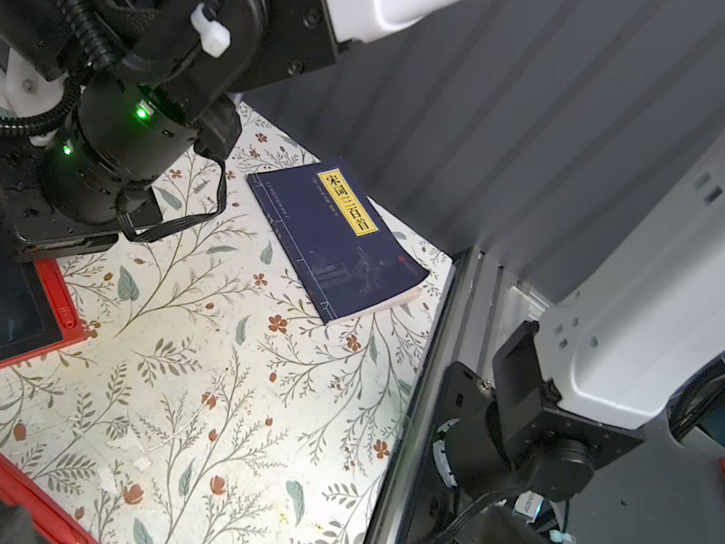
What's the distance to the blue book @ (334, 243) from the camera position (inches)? 19.2 in.
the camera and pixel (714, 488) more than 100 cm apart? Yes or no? No.
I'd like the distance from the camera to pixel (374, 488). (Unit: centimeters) 36.9 cm.
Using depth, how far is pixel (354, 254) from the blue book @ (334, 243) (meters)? 0.023 m.
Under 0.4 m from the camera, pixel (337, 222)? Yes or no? No.
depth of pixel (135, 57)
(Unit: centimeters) 15.0 cm.
